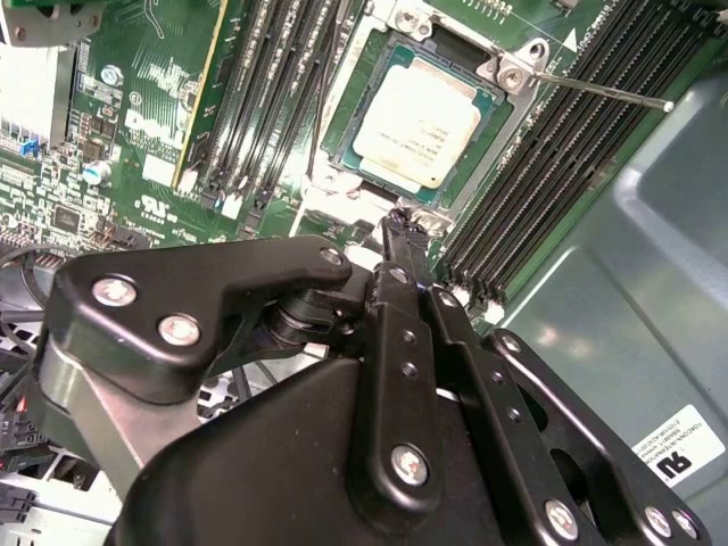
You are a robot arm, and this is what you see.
Operator: The cpu @ (416, 120) further away than the thin lever rod @ (602, 90)? (yes/no)
Robot: Yes.
Operator: For this image, is the spot at (256, 249) less than 6 centimetres away from the camera? (yes/no)
Robot: No.
Operator: Please determine how far apart the cpu @ (416, 120) and the thin lever rod @ (602, 90) are.
Robot: 6.9 centimetres.
Operator: How far does the camera sit from the spot at (126, 23)?
Robot: 17.1 centimetres.
Operator: Depth-wise, the spot at (374, 452) or the spot at (89, 491): which comes first?
Robot: The spot at (374, 452).
Operator: Check which of the spot at (408, 54) and the spot at (352, 350) is farther from the camera.
Robot: The spot at (408, 54).
